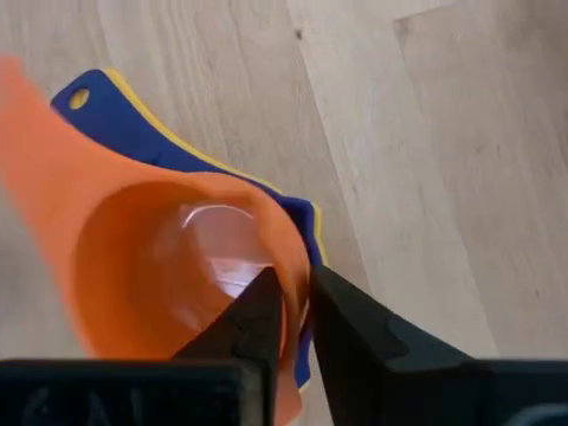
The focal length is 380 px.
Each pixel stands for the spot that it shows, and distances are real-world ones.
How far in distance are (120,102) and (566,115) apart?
0.198 m

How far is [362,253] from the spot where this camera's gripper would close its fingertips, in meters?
0.078

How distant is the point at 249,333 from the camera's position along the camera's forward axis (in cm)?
6.6

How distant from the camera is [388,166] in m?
0.184

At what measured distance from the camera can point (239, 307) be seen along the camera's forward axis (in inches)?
3.03

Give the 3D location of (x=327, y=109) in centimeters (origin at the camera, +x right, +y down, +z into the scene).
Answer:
(2.0, -5.0, 18.6)

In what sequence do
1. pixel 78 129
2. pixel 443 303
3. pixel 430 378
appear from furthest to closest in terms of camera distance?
1. pixel 443 303
2. pixel 78 129
3. pixel 430 378

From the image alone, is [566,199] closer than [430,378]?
No

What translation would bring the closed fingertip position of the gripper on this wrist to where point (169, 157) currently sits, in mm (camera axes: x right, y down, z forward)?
(-43, -39, 24)

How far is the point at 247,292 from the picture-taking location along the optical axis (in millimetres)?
85

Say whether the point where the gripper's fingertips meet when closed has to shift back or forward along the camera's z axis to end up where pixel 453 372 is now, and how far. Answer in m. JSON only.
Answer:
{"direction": "back", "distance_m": 0.067}

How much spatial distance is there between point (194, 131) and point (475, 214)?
0.137m

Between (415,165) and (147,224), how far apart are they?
12.6 cm

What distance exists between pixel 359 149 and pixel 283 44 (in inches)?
2.51

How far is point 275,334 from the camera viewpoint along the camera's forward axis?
7.4 centimetres

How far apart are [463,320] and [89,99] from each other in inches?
7.28

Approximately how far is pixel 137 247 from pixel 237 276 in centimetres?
3.4

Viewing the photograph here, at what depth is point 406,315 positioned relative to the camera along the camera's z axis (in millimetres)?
178

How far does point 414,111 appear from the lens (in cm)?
18.6

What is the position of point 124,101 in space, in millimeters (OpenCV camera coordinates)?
(-60, -42, 139)

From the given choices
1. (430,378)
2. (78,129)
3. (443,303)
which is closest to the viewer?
(430,378)

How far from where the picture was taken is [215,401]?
0.035m

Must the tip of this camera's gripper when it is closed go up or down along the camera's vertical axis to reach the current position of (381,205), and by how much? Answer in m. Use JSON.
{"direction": "up", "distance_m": 0.023}

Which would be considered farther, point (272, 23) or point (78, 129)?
point (272, 23)

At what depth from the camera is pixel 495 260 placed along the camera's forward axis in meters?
0.181

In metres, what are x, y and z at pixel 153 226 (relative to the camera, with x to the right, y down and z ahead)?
(-0.043, 0.004, 0.123)
